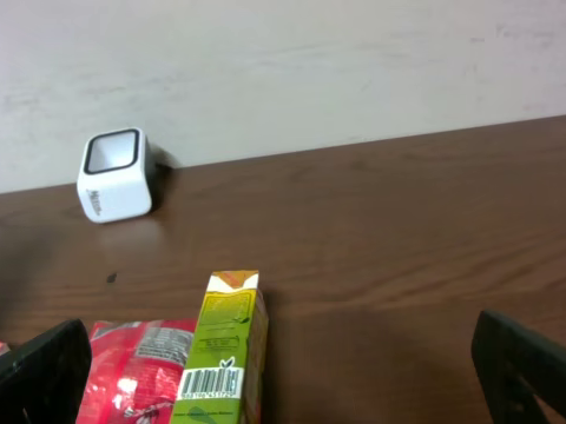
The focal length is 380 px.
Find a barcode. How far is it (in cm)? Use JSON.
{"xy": [210, 383], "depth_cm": 21.5}
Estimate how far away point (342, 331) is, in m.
0.302
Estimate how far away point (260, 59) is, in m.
0.545
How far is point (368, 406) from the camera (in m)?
0.247
